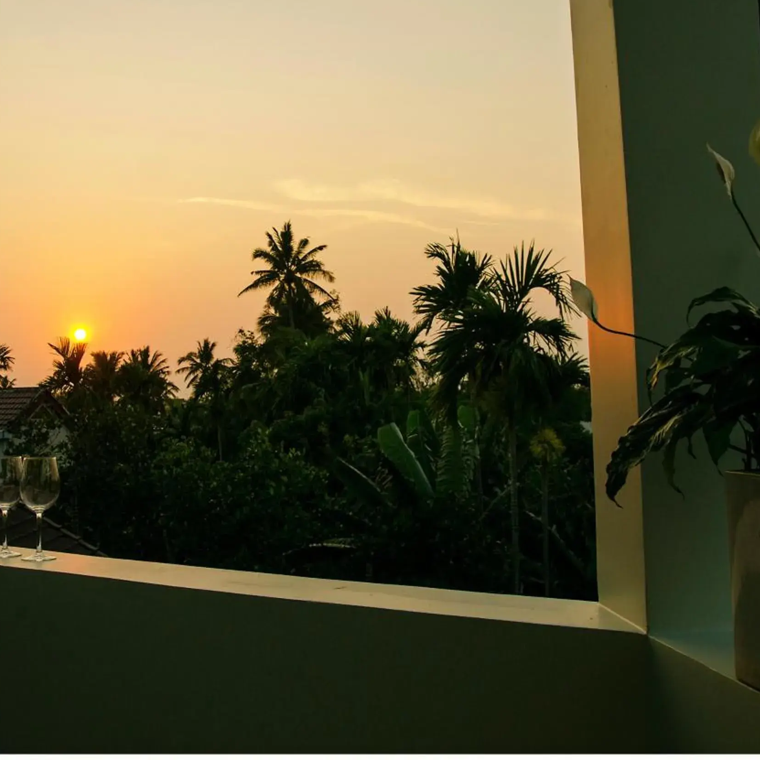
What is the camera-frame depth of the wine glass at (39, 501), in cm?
199.9
